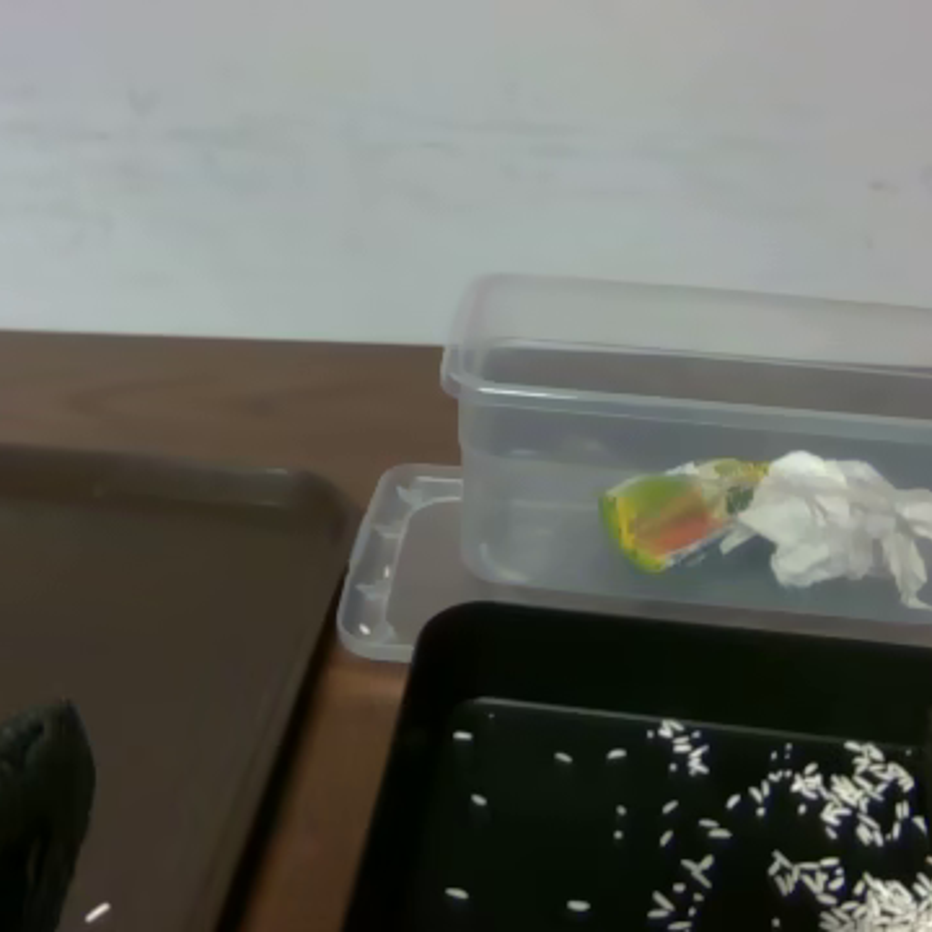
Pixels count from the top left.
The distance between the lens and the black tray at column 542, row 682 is 31.8cm.
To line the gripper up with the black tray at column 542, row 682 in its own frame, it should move 2.0cm to the right and 13.7cm down.
